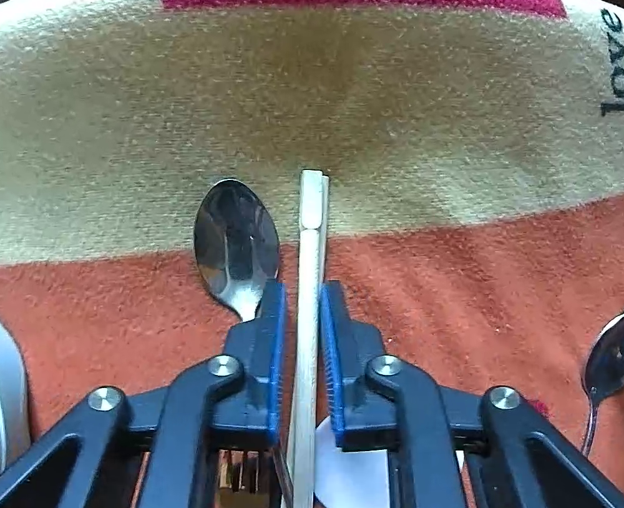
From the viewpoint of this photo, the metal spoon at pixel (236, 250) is 0.13 meters away.
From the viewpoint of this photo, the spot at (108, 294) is 0.13 meters away.
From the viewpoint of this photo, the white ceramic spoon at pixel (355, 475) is 0.12 meters away.
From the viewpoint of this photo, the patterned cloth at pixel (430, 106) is 0.13 meters away.
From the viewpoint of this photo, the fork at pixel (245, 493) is 0.12 meters away.
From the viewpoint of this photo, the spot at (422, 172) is 0.13 meters away.
